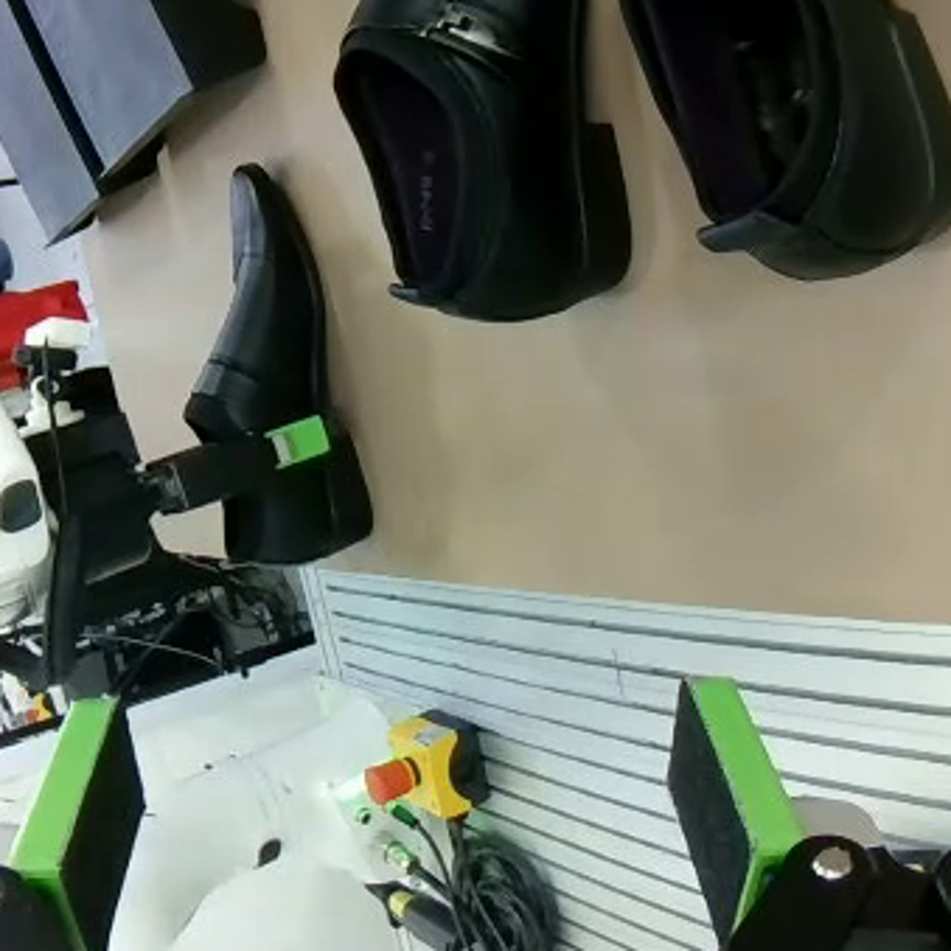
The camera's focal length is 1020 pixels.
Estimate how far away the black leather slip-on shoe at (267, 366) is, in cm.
68.5
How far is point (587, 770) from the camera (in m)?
0.774
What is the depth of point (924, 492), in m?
0.331
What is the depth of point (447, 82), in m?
0.380
